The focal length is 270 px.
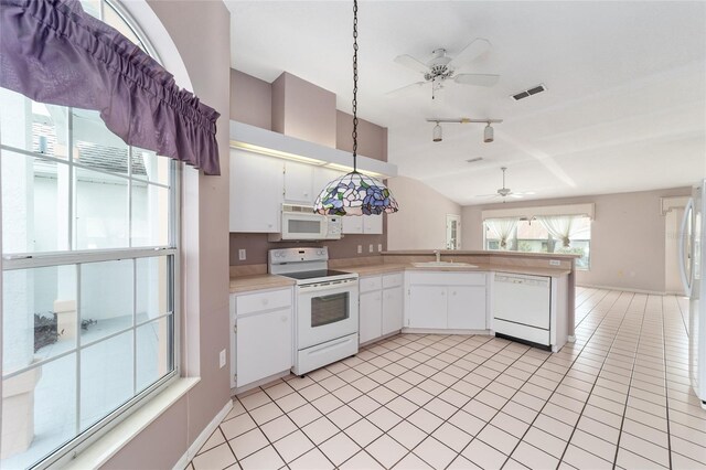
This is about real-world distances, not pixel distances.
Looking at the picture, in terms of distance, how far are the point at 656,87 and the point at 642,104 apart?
38 cm

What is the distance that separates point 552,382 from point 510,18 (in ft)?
10.0

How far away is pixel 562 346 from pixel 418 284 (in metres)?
1.81

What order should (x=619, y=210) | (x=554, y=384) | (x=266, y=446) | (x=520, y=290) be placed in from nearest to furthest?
(x=266, y=446) < (x=554, y=384) < (x=520, y=290) < (x=619, y=210)

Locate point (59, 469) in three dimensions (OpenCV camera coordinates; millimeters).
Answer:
(-1110, 885, 1018)

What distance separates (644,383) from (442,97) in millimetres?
3431

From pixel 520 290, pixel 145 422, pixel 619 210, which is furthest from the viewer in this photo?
pixel 619 210

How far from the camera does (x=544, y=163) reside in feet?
17.4

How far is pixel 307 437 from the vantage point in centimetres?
176

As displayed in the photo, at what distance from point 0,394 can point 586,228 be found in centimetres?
956

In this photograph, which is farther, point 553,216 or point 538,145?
point 553,216

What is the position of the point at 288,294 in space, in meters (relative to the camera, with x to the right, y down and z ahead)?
(-0.58, 0.53, 2.43)

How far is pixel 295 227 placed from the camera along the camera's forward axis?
2.84 metres

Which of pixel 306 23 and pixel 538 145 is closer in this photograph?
pixel 306 23

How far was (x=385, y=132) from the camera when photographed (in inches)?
166

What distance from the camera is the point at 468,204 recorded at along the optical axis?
9.02 m

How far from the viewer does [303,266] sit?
312cm

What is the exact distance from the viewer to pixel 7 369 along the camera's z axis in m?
0.90

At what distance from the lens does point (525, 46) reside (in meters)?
2.32

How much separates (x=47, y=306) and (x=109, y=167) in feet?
2.15

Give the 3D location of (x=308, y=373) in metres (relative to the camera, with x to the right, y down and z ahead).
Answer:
(-0.43, 1.33, 2.58)

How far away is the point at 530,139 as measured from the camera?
4289mm

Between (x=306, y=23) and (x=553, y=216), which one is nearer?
(x=306, y=23)
